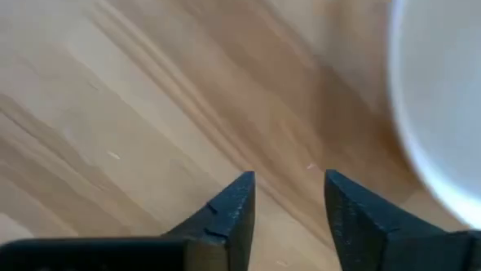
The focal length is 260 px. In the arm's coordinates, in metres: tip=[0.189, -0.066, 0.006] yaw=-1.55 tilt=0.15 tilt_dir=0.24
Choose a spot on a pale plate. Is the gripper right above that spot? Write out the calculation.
Pale plate: at (465, 104)
Where the gripper would land: (288, 165)
Gap right in the image ≈ 0.084 m
Gap up in the image ≈ 0.031 m
Image right, in the arm's axes = (cos(yaw), sin(yaw)) = (cos(-1.55), sin(-1.55)) = (0.021, -1.000)
Image up, in the arm's axes = (-sin(yaw), cos(yaw)) = (1.000, 0.021)
Move = gap right * image right + gap up * image up = 0.084 * (0.021, -1.000) + 0.031 * (1.000, 0.021) = (0.033, -0.083) m
Goal = tip + move = (0.189, -0.066) + (0.033, -0.083) = (0.222, -0.149) m
Length of the move = sqrt(0.033^2 + (-0.083)^2) = 0.089 m
Lined up (within 0.02 m)? 0.089 >= 0.02, so no
